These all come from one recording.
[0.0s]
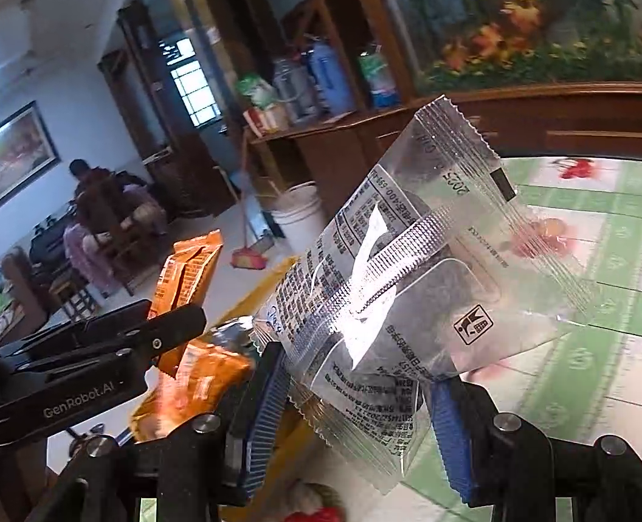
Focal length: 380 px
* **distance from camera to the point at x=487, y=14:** 3 feet
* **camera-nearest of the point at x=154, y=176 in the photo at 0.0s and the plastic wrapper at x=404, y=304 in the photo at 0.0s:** the plastic wrapper at x=404, y=304 in the photo at 0.0s
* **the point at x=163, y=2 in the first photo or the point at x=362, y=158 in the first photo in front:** the point at x=362, y=158 in the first photo
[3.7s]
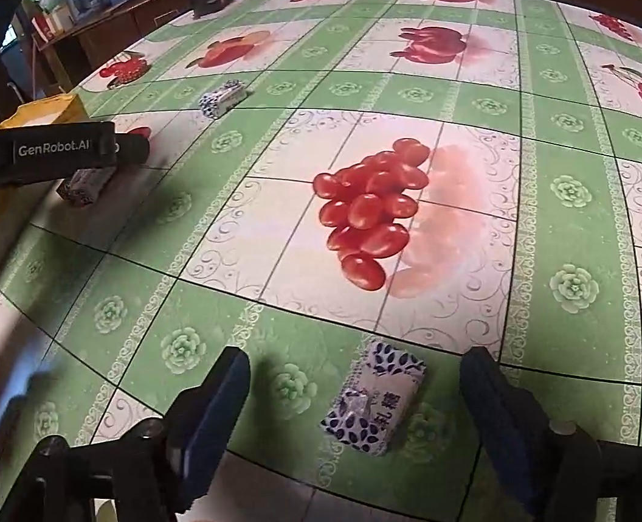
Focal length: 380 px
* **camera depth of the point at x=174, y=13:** 4 feet
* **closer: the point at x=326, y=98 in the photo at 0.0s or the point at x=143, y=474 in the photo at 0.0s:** the point at x=143, y=474 in the photo at 0.0s
